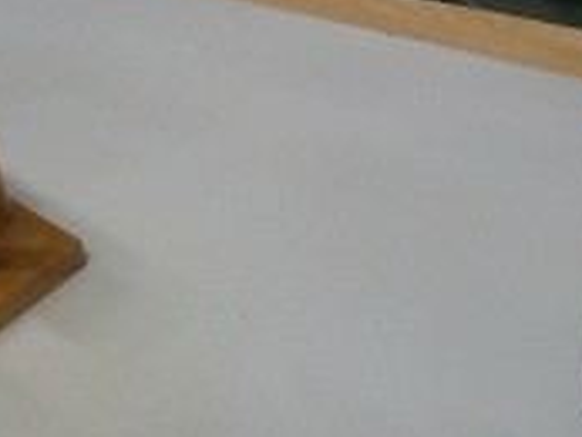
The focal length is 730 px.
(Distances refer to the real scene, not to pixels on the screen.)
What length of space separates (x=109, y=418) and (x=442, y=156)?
0.21 metres

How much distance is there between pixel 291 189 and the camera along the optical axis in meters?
0.37

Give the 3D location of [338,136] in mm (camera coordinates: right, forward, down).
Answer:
(23, 402, -44)

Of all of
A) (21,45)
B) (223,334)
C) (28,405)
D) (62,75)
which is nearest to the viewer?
(28,405)

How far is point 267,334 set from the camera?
0.30 metres

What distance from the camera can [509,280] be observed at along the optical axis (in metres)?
0.32

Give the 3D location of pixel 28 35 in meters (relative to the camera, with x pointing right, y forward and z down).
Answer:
(-0.194, 0.518, -0.137)

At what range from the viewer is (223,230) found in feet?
1.13

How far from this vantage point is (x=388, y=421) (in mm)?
266

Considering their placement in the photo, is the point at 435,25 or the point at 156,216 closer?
the point at 156,216

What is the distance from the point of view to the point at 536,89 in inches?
16.82

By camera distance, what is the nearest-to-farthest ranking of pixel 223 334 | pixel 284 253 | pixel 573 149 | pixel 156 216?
pixel 223 334 → pixel 284 253 → pixel 156 216 → pixel 573 149

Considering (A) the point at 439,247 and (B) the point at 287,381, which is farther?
(A) the point at 439,247

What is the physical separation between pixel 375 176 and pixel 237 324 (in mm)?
115

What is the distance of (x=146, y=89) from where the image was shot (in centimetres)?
45.0

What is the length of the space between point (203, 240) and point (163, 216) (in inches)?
1.09

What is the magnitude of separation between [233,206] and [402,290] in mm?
92

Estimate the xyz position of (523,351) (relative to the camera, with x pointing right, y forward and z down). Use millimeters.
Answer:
(83, 289, 49)

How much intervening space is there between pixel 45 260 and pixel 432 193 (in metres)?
0.18

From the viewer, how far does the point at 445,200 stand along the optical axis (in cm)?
35.8

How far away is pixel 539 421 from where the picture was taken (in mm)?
265

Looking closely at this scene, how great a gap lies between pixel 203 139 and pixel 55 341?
0.15 metres

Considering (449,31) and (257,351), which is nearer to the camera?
(257,351)
